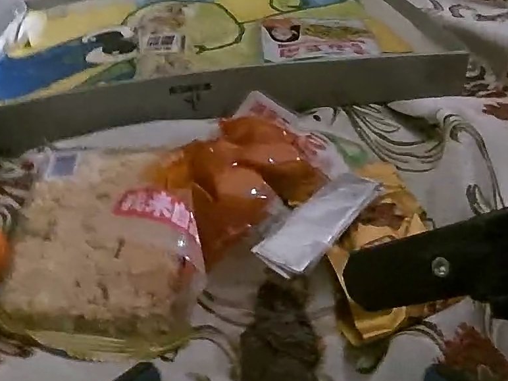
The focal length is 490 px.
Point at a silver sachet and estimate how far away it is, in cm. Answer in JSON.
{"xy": [320, 228], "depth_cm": 20.2}
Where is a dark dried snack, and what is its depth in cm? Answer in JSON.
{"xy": [287, 379], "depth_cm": 16.9}
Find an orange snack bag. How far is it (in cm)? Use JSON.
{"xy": [254, 188], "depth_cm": 20.8}
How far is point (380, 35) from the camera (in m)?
0.388
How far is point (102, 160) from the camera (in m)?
0.221
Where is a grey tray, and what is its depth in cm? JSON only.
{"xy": [326, 79], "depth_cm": 27.7}
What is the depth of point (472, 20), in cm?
37.4
